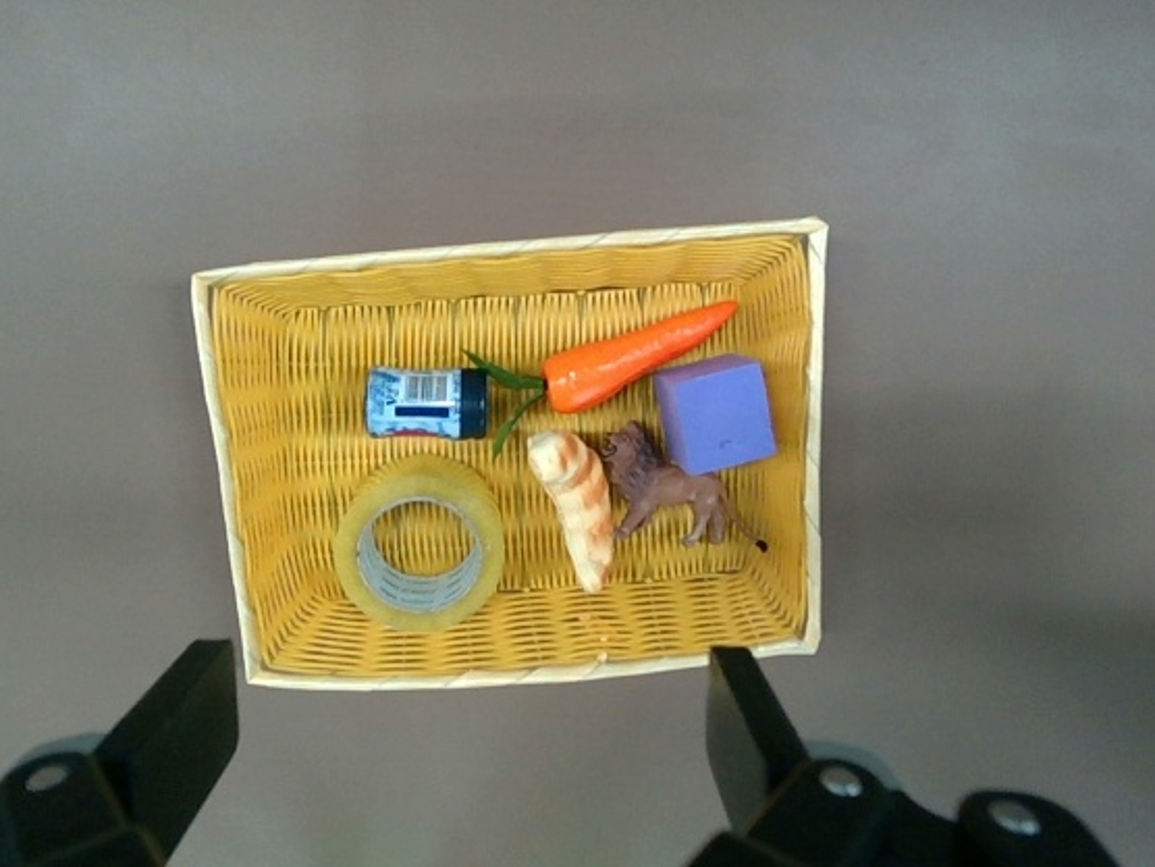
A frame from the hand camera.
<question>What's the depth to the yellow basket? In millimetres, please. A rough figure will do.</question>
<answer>542 mm</answer>
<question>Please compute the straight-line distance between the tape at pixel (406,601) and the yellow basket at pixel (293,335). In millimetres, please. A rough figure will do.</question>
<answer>196 mm</answer>
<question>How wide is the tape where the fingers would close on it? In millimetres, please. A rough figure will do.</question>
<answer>118 mm</answer>
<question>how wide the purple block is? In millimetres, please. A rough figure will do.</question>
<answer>66 mm</answer>
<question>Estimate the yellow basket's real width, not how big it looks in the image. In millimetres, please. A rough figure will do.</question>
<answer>371 mm</answer>
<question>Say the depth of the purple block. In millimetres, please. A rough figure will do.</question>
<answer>503 mm</answer>
